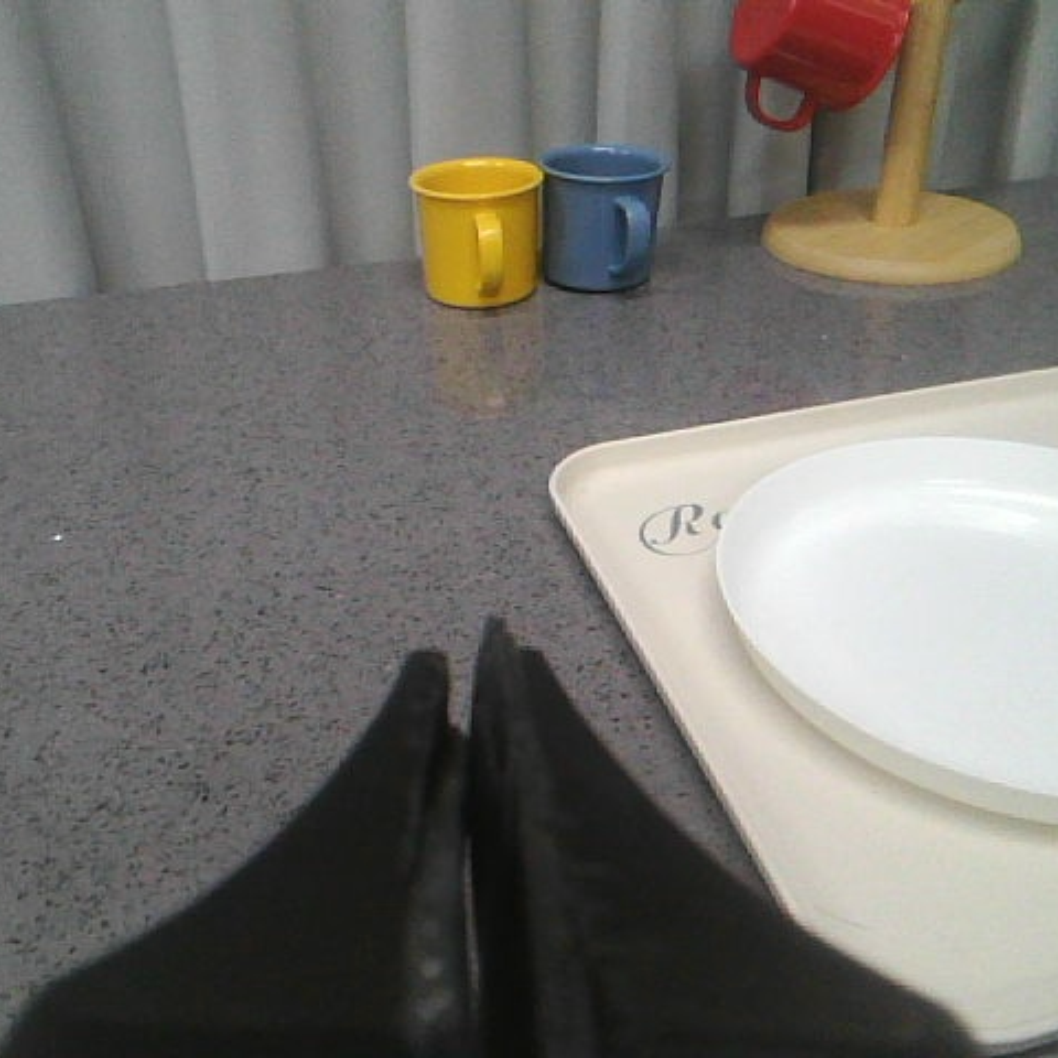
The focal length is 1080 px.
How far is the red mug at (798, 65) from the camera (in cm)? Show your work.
Physical size: about 7.9 cm
Opposite edges: (739, 65), (891, 65)
Size in the image = 891 - 739 = 152 px
Distance from the camera = focal length * physical size / size in the image = 1080 * 7.9 / 152 = 56.1 cm
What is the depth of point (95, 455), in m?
0.486
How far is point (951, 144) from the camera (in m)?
0.758
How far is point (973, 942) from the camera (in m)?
0.258
